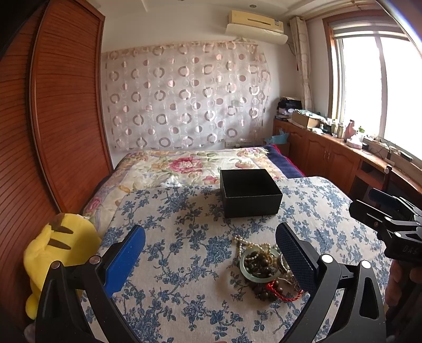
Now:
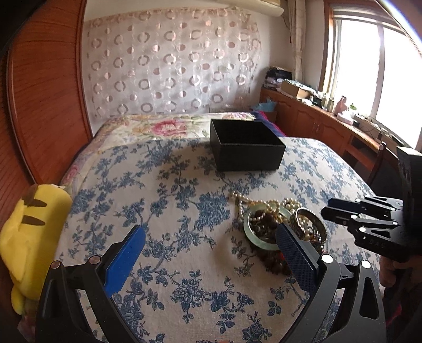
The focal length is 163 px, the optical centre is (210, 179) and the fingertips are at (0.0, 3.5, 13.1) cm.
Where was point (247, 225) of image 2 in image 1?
[242, 263]
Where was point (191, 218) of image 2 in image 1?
[201, 257]
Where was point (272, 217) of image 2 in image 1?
[264, 257]
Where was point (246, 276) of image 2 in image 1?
[239, 301]
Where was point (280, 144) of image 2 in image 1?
[278, 194]
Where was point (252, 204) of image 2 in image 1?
[249, 247]
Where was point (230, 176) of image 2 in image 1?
[235, 222]
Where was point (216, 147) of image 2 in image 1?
[223, 197]
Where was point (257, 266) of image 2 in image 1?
[248, 294]
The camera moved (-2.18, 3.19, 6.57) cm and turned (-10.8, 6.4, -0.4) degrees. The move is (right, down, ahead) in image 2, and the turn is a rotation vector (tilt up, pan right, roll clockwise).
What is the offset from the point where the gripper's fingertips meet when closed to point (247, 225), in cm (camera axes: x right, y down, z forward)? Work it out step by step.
Same point in image 1: (242, 263)
Lens distortion: too large to triangulate
Depth: about 18.8 cm
Right of the camera: about 4.4 cm
Down from the camera: about 5.5 cm
Offset = (right, down, depth) - fingertips = (4.4, 5.5, 18.8) - (0.0, 3.5, 13.1) = (4.4, 2.0, 5.7) cm
Between the fingers? no
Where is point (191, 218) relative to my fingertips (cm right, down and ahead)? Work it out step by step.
Same point in image 1: (201, 257)
Lens distortion: small
With the camera's turn undone = (201, 257) rotated by (10.8, -6.4, 0.4) degrees = (183, 223)
Parallax in x = 183 - 191 = -8 px, too small to triangulate
Depth: about 21.6 cm
Right of the camera: about -2.7 cm
Down from the camera: about 5.3 cm
Offset = (right, down, depth) - fingertips = (-2.7, 5.3, 21.6) - (0.0, 3.5, 13.1) = (-2.7, 1.8, 8.5) cm
Between the fingers? no
